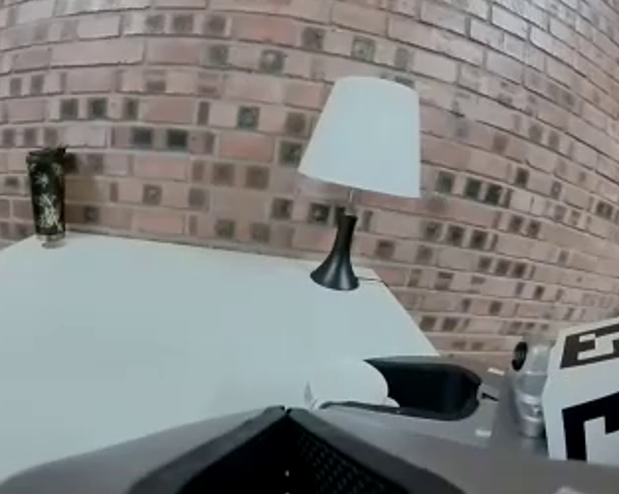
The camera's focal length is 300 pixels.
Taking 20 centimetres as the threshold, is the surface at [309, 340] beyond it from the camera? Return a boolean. true
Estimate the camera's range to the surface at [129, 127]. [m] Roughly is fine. ~0.57 metres
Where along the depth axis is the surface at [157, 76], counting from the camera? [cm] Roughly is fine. ~54 centimetres
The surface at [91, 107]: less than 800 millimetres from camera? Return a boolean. true
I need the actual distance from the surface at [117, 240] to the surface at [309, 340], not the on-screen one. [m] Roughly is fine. ~0.51 metres
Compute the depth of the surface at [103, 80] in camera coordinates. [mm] ~527 millimetres
